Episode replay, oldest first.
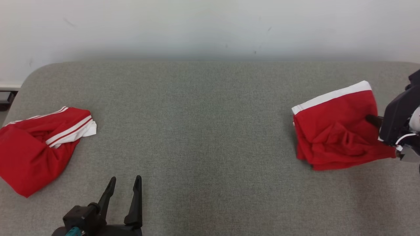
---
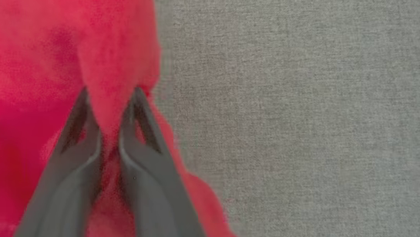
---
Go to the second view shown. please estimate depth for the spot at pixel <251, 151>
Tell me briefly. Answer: Maybe 0.207 m.
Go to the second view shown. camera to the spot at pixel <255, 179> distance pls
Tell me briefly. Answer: Approximately 0.207 m.
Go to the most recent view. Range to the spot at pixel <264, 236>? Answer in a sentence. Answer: The camera is 0.207 m from the spot at pixel <264, 236>.
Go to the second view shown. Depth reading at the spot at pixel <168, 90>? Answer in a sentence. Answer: I'd say 0.206 m.
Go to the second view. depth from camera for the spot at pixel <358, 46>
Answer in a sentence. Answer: I'd say 0.217 m.
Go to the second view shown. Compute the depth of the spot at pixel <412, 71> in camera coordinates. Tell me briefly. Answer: About 0.218 m.
